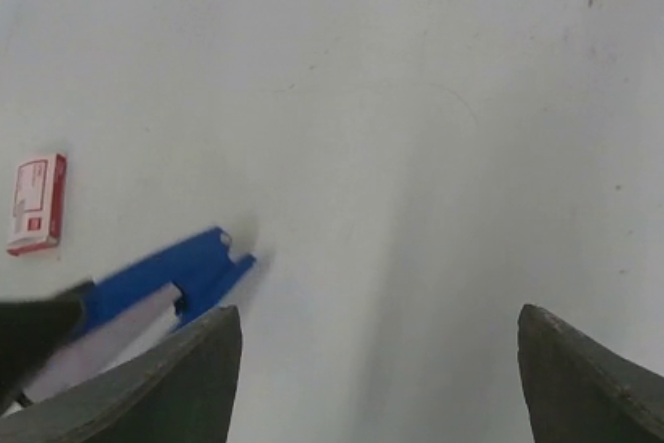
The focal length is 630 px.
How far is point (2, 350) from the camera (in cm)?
26.2
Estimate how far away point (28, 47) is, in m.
0.555
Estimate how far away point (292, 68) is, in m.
0.450
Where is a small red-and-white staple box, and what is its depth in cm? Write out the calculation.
Position in the image: (37, 216)
Opposite edges: (32, 251), (45, 155)
Size in pixels = √((45 - 32)² + (251 - 155)²) = 97 px
Real size ≈ 7.6 cm
Distance from the camera = focal length × real size / size in pixels = 630 × 7.6 / 97 = 49.4 cm
